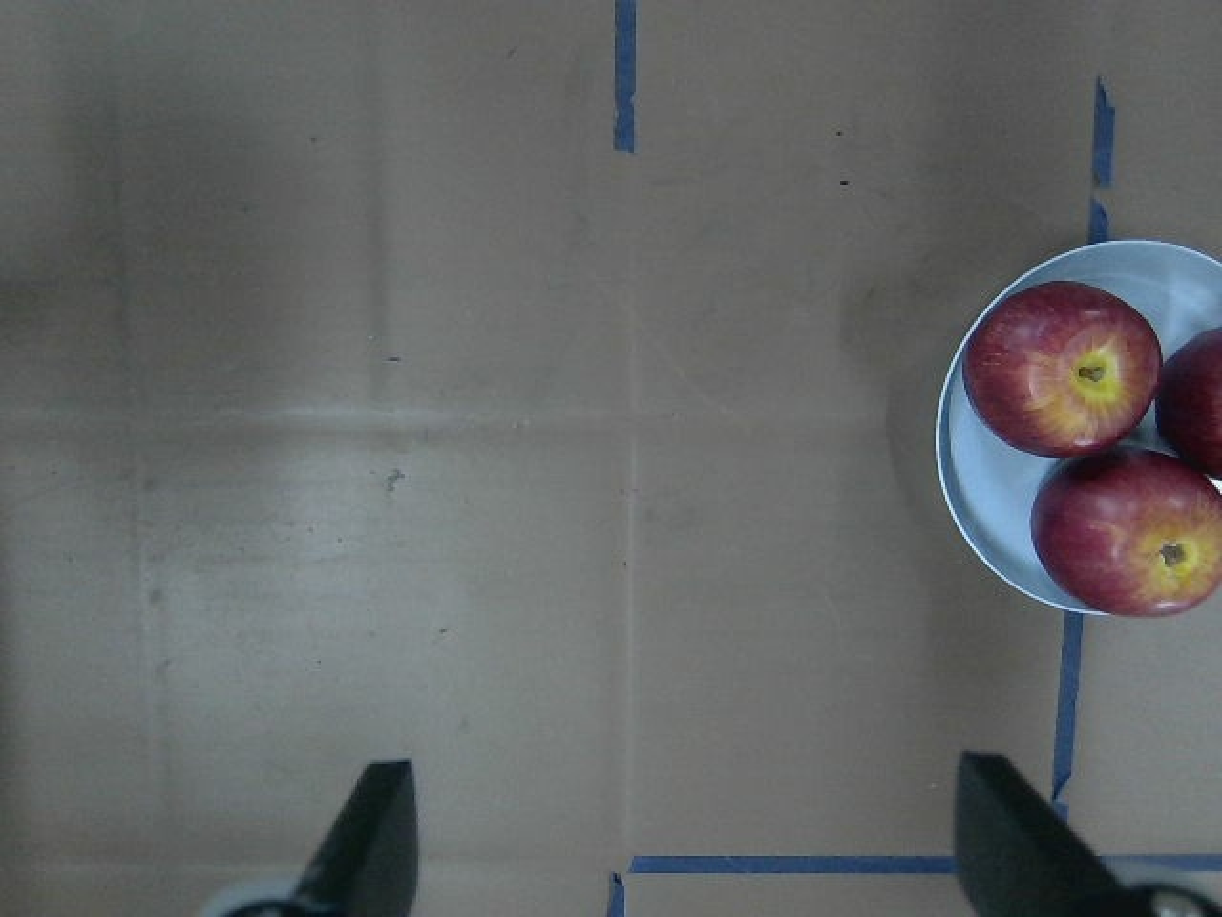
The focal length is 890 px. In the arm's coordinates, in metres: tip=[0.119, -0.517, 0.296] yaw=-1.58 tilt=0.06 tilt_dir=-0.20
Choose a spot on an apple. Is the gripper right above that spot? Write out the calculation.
Apple: at (1062, 362)
Spot straight below the gripper: (637, 548)
Error right in the picture ≈ 0.180 m
Error up in the picture ≈ 0.086 m
Picture right, in the arm's axes = (cos(yaw), sin(yaw)) = (cos(-1.58), sin(-1.58)) = (-0.009, -1.000)
Picture up, in the arm's axes = (-sin(yaw), cos(yaw)) = (1.000, -0.009)
Move = error right * picture right + error up * picture up = 0.180 * (-0.009, -1.000) + 0.086 * (1.000, -0.009) = (0.084, -0.181) m
Goal = tip + move = (0.119, -0.517) + (0.084, -0.181) = (0.203, -0.698) m
Distance to move = sqrt(0.084^2 + (-0.181)^2) = 0.200 m
Lined up (within 0.02 m)? 0.200 >= 0.02, so no
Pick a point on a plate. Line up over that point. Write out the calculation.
Plate: at (1169, 281)
Spot straight below the gripper: (637, 548)
Error right in the picture ≈ 0.263 m
Error up in the picture ≈ 0.127 m
Picture right, in the arm's axes = (cos(yaw), sin(yaw)) = (cos(-1.58), sin(-1.58)) = (-0.009, -1.000)
Picture up, in the arm's axes = (-sin(yaw), cos(yaw)) = (1.000, -0.009)
Move = error right * picture right + error up * picture up = 0.263 * (-0.009, -1.000) + 0.127 * (1.000, -0.009) = (0.125, -0.264) m
Goal = tip + move = (0.119, -0.517) + (0.125, -0.264) = (0.244, -0.781) m
Distance to move = sqrt(0.125^2 + (-0.264)^2) = 0.292 m
Already lined up (within 0.02 m)? 0.292 >= 0.02, so no
